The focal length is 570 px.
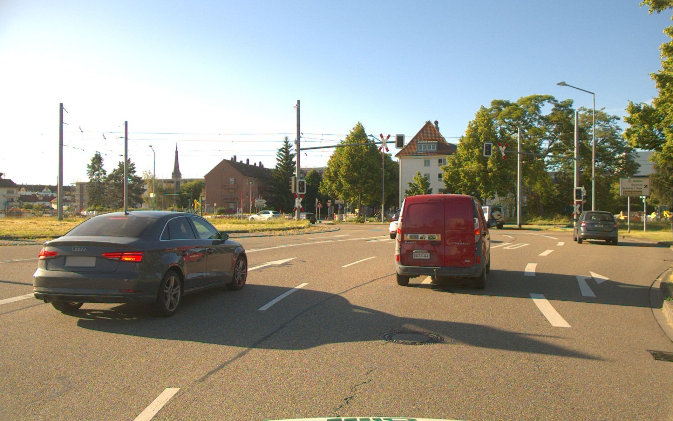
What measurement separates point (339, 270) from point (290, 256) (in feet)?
11.1

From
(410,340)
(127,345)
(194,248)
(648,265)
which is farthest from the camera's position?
(648,265)

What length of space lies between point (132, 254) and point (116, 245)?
26cm

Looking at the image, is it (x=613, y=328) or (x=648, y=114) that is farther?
(x=648, y=114)

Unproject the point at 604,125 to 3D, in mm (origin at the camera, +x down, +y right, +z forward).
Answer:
(-9319, 31366, 67673)

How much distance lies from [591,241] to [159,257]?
2284cm

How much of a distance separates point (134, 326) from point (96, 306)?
30.9 inches

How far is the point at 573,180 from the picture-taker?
7222 cm

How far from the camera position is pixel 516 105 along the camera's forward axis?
65.0 meters

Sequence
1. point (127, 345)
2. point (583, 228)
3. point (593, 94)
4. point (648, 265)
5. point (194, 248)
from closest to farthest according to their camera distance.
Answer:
point (127, 345) < point (194, 248) < point (648, 265) < point (583, 228) < point (593, 94)

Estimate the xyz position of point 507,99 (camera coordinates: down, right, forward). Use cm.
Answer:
(-1165, 1889, 6456)

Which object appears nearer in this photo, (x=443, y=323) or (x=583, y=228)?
(x=443, y=323)

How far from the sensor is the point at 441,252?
10.3 metres

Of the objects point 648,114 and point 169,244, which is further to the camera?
point 648,114

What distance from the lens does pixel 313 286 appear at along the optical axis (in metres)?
11.0

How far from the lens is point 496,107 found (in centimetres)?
6305

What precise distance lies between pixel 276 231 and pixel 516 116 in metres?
39.0

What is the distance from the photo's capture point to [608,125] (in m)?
67.4

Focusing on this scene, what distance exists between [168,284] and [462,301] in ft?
15.6

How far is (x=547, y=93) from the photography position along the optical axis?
6238 centimetres

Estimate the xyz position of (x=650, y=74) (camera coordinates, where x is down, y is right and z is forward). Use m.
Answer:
(-4.66, 11.40, 20.91)

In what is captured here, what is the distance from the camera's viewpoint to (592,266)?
15.0 m

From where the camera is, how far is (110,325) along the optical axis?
23.9ft
